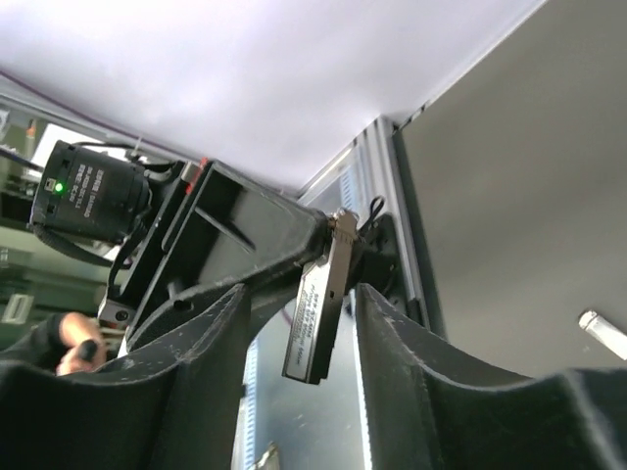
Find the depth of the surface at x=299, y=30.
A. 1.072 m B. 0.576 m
B
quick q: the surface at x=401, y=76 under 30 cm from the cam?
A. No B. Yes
A
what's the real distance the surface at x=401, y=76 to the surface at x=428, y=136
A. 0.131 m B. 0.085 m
A
